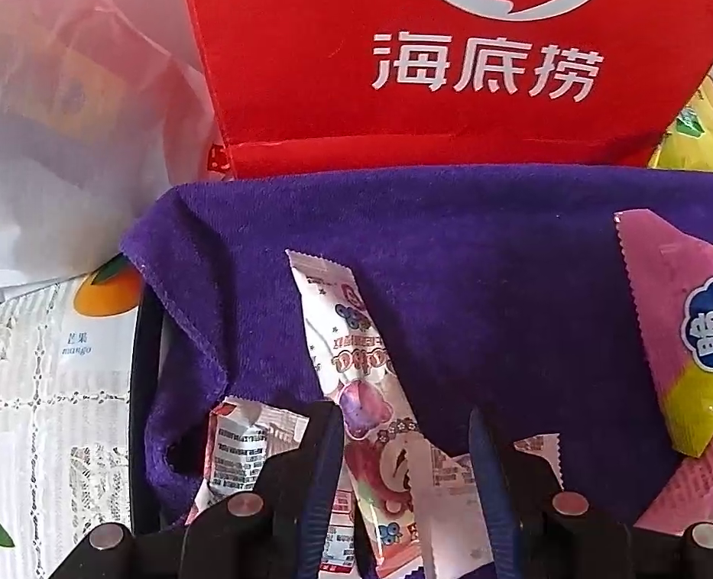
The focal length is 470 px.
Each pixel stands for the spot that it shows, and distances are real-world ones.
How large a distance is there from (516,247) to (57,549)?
0.853ft

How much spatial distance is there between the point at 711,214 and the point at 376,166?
201 millimetres

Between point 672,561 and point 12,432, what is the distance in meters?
0.25

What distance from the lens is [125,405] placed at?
0.19 metres

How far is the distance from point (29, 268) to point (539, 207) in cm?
25.3

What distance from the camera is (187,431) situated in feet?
0.52

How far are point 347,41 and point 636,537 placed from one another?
0.17 metres

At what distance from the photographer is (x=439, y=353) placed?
0.643 feet

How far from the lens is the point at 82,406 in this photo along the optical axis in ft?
0.60

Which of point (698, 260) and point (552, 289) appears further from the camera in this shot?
point (552, 289)

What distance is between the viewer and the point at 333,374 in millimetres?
162

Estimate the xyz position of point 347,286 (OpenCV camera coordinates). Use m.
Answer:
(-0.004, -0.001, 0.188)

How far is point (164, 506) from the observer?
0.452 ft

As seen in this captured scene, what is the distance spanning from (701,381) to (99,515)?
25.0 cm

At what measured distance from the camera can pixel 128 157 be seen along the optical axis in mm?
187

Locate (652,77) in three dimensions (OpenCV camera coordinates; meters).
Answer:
(0.128, -0.096, 0.162)

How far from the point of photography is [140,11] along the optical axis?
0.728 ft

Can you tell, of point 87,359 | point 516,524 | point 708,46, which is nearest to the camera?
point 516,524

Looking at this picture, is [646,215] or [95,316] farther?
[95,316]

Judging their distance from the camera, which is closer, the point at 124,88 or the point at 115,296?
the point at 124,88

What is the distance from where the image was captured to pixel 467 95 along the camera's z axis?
0.18 metres

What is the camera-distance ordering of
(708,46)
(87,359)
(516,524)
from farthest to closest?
1. (87,359)
2. (708,46)
3. (516,524)

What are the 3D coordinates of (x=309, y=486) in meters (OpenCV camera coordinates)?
(-0.010, 0.037, 0.083)
